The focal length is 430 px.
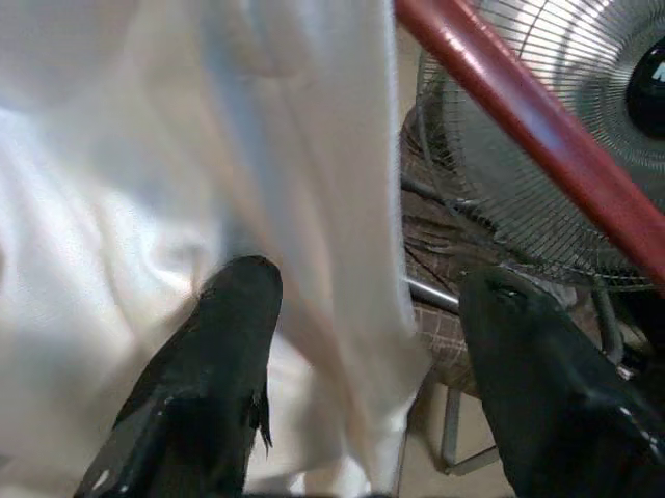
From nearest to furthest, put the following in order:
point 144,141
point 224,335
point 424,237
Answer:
point 224,335 < point 144,141 < point 424,237

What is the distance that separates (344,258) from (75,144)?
6.5 centimetres

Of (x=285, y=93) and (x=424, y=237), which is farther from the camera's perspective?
(x=424, y=237)

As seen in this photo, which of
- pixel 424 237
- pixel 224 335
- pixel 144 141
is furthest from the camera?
pixel 424 237

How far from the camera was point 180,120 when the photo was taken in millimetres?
88

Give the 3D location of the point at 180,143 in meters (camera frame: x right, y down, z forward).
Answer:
(-0.034, -0.023, 0.091)

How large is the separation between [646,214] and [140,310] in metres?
0.119

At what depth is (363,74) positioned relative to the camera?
73mm

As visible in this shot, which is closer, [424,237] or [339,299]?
[339,299]

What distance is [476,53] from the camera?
0.275ft

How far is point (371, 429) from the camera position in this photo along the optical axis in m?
0.121

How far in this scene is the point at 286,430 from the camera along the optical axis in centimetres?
12.3

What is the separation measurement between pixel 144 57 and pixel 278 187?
37mm

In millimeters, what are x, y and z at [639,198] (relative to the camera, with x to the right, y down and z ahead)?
(70, -12, 96)

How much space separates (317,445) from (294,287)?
0.054 m

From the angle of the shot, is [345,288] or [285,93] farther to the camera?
[345,288]

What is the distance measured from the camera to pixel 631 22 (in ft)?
1.252

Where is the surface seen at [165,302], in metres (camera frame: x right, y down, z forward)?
(-0.039, 0.012, 0.097)

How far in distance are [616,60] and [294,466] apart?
464 mm

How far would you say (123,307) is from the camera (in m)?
0.097

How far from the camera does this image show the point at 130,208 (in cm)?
9.6

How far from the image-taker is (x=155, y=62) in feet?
0.270

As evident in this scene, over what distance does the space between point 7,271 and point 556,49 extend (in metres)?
0.471
